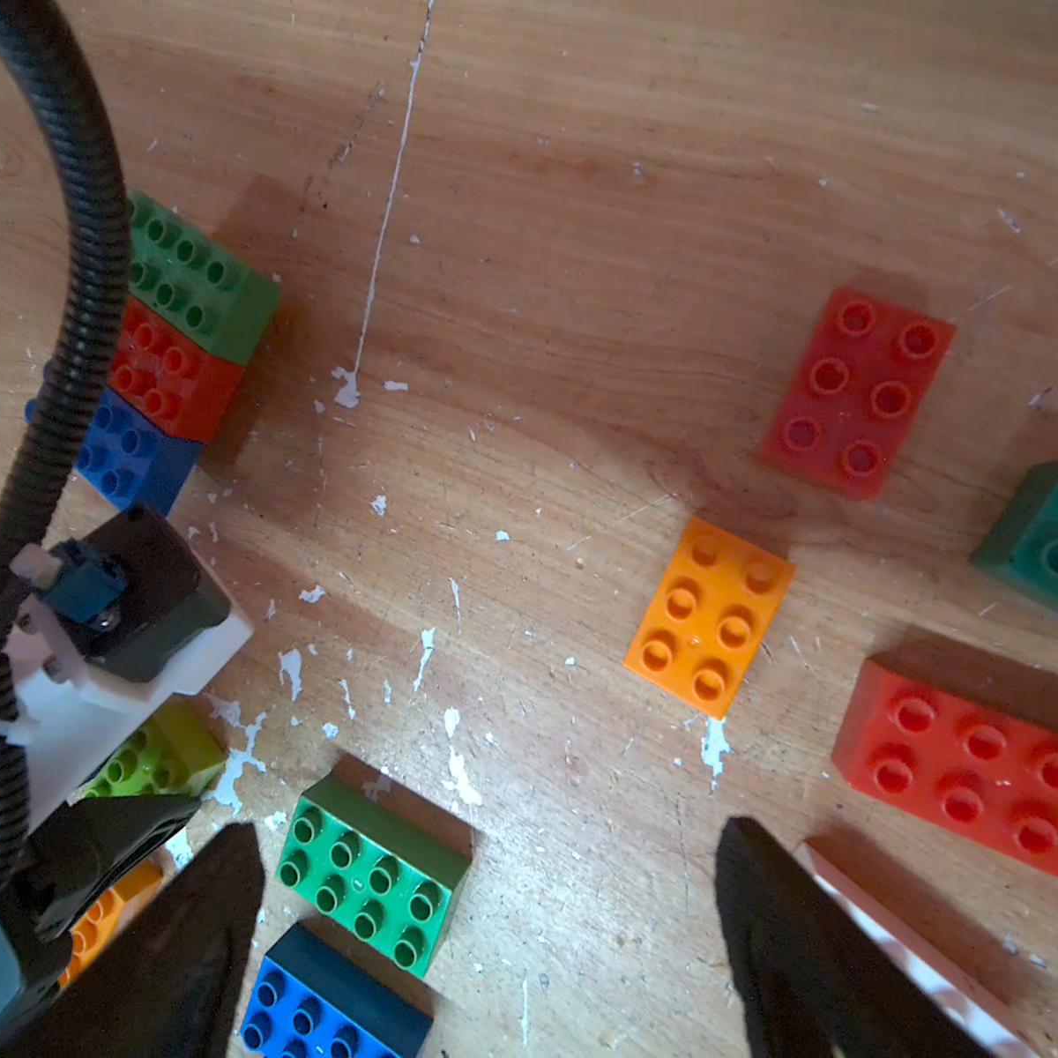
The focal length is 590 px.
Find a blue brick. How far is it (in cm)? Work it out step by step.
Pixel: (135, 460)
Endpoints: (110, 501), (151, 423)
Span in the image = √((151 - 110)² + (501 - 423)²) = 88 px
Physical span ≈ 3.0 cm
Distance = focal length · physical span / span in the image = 590 · 3.0 / 88 = 20.1 cm
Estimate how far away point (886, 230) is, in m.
0.181
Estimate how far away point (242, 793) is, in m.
0.246
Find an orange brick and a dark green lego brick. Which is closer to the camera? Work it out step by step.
Orange brick: pixel (711, 611), depth ≈ 17.4 cm
Dark green lego brick: pixel (205, 292), depth ≈ 21.1 cm
Comparison: 17.4 < 21.1
Answer: orange brick
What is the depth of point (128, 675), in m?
0.160
